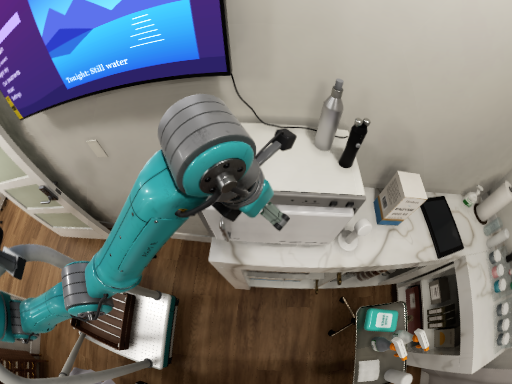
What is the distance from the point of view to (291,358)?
1.229m

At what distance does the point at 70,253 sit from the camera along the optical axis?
5.375 feet

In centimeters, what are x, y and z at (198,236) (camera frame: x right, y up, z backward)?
(-45.6, -35.3, -163.8)

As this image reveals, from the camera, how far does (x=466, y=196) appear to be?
0.813 metres

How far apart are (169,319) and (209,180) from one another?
149.4cm

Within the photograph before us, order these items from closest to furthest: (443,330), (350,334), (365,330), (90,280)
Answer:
(90,280) → (365,330) → (443,330) → (350,334)

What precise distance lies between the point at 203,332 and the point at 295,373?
0.760 metres

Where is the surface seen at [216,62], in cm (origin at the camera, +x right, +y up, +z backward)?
(-8.8, 29.0, -41.5)

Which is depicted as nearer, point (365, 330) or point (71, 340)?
point (365, 330)

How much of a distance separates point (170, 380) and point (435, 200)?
2.148 m

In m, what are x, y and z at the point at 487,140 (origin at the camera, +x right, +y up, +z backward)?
(1.023, 0.227, -0.527)

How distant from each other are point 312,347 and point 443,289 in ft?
3.329

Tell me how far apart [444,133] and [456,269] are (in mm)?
746

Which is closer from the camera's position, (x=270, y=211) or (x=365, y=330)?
(x=270, y=211)

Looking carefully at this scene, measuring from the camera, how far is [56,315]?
264 mm

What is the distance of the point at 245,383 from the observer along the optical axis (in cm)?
112.6

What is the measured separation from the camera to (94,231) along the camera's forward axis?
1.567m

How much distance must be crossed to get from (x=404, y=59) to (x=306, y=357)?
1781mm

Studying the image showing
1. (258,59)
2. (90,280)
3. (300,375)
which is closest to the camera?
(90,280)

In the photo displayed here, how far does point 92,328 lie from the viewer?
1.072 meters

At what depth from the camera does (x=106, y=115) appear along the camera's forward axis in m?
0.651

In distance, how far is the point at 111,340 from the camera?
3.435 feet
